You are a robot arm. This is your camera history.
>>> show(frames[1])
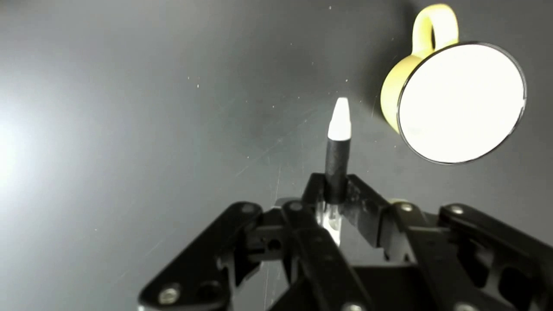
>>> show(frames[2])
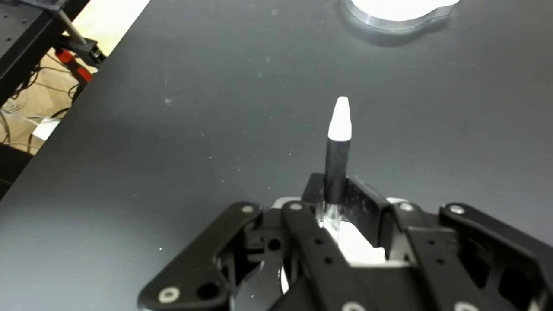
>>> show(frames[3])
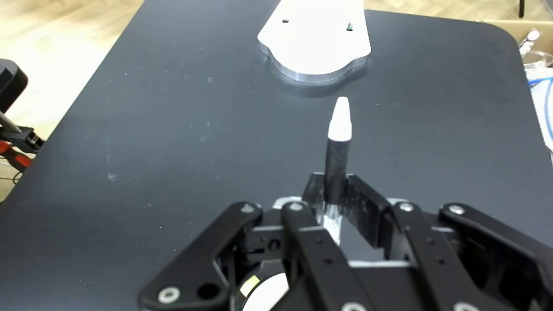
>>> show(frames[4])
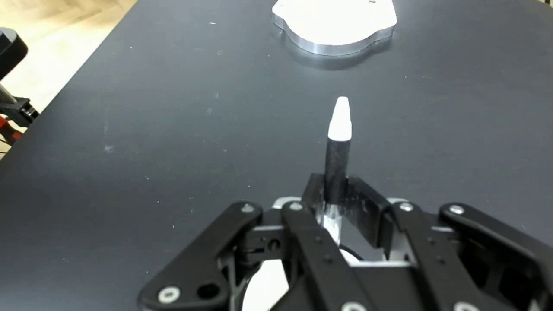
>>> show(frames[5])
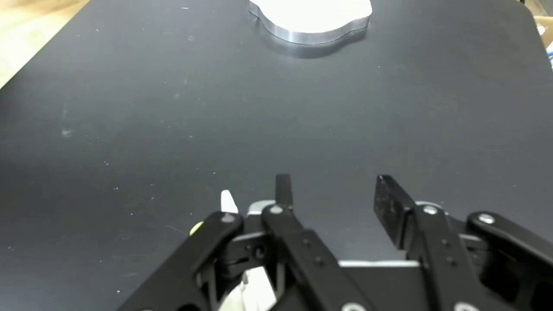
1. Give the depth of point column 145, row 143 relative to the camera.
around 35.1 centimetres
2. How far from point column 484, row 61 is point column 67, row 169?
around 53.7 centimetres
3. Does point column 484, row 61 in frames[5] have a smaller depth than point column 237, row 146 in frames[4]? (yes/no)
no
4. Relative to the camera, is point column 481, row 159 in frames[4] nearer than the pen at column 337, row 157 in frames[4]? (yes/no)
no
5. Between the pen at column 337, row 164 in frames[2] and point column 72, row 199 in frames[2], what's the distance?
around 35.2 centimetres
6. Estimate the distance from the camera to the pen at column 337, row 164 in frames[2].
around 15.8 centimetres
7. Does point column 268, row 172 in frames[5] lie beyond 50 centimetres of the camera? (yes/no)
no
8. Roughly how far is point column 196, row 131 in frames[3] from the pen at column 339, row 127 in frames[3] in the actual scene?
around 34.3 centimetres
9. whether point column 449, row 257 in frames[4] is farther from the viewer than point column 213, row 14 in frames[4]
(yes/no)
no
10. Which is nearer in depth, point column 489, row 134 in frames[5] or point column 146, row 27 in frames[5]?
point column 489, row 134 in frames[5]
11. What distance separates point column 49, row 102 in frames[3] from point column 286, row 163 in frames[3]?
around 151.4 centimetres
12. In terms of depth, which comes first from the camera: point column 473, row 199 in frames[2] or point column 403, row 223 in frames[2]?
point column 403, row 223 in frames[2]
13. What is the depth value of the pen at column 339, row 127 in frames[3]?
around 15.0 centimetres
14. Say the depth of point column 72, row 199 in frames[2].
around 37.5 centimetres
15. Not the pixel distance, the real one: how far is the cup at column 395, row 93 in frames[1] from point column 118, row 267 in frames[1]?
around 40.8 centimetres
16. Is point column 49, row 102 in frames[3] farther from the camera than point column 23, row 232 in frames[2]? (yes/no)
yes
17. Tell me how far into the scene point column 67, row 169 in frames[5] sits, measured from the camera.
around 33.0 centimetres
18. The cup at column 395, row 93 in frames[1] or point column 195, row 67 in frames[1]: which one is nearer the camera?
the cup at column 395, row 93 in frames[1]
